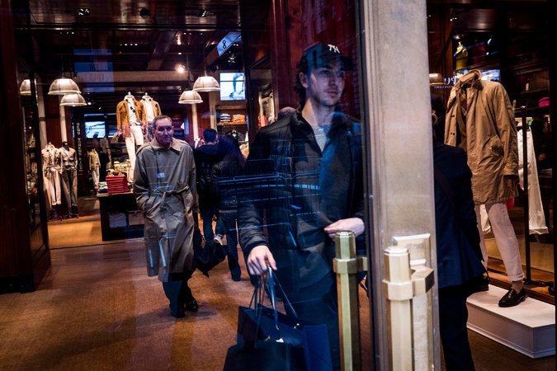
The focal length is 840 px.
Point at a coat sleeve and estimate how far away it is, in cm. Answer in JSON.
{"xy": [251, 198], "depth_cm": 417.0}
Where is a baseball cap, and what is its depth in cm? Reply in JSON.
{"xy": [323, 58], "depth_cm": 380.9}
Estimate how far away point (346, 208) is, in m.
3.775
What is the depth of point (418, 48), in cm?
351.2
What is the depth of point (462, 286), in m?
5.671
